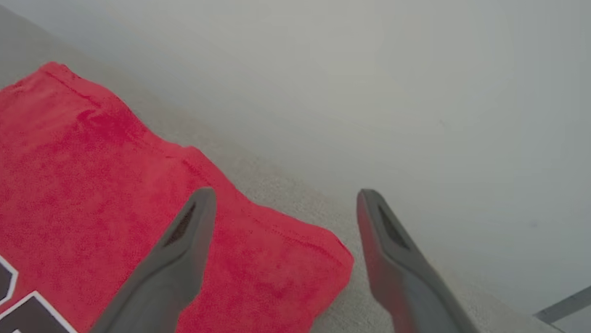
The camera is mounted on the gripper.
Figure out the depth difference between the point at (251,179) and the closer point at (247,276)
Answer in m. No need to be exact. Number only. 0.05
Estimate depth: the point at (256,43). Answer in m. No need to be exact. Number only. 0.41
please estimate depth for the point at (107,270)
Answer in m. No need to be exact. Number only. 0.22
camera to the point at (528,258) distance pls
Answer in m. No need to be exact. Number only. 0.45
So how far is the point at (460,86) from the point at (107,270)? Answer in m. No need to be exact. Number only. 0.33
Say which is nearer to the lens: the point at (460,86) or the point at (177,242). point at (177,242)
